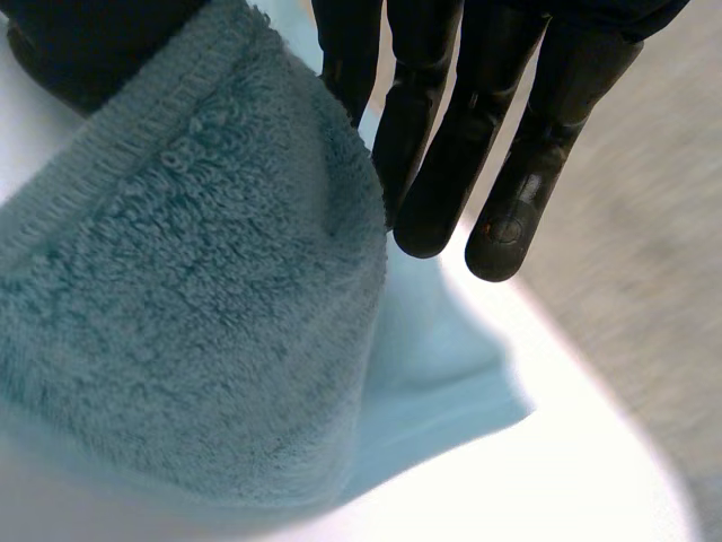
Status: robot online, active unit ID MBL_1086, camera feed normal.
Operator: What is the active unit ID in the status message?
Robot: The active unit ID is MBL_1086.
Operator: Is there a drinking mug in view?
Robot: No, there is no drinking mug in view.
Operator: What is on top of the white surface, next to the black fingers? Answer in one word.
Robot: Towel
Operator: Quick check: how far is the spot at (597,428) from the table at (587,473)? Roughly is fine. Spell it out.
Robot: eight centimetres
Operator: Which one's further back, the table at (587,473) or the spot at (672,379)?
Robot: the spot at (672,379)
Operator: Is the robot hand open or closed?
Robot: The hand is open, with its fingers held out straight.
